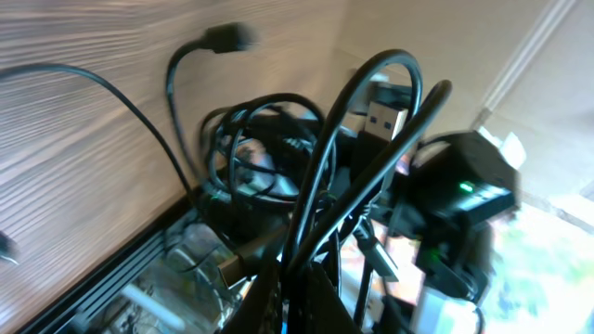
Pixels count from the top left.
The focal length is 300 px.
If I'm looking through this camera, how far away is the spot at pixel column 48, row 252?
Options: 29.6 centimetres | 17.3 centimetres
29.6 centimetres
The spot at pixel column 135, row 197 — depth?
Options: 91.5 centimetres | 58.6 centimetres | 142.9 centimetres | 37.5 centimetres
37.5 centimetres
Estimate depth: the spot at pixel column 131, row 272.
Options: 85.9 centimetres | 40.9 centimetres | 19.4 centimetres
40.9 centimetres
